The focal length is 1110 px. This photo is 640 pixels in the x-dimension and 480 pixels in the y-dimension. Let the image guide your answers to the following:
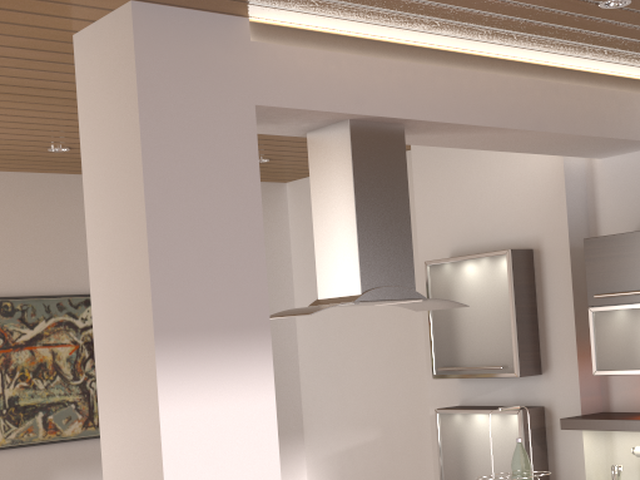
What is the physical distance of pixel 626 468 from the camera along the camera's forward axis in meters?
4.96

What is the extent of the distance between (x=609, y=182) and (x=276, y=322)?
263 cm

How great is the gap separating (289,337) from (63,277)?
5.02 ft

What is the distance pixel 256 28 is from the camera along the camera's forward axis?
11.8 feet

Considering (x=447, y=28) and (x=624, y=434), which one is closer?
(x=447, y=28)

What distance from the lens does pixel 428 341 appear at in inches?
230

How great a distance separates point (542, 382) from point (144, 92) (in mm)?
2688

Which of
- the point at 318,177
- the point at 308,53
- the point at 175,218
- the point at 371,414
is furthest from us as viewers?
the point at 371,414

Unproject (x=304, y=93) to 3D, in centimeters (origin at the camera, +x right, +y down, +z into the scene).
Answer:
(-5, -47, 363)

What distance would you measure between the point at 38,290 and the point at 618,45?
11.3 feet

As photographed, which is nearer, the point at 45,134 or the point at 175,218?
the point at 175,218

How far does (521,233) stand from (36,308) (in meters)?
2.64

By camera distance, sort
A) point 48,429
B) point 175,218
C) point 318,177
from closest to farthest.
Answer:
point 175,218
point 318,177
point 48,429

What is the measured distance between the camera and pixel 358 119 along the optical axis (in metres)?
3.84

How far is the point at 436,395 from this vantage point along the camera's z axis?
5789mm

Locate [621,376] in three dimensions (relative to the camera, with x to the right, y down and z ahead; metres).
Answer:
(1.38, 0.62, 4.99)

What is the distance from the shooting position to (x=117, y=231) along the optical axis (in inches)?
133

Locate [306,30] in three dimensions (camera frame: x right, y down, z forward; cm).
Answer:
(-4, -68, 370)

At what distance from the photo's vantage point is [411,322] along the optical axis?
20.3 ft

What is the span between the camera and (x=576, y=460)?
5009 mm

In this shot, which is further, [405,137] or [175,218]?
[405,137]

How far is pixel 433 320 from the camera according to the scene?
18.3 ft

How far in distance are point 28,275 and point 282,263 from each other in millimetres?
1652
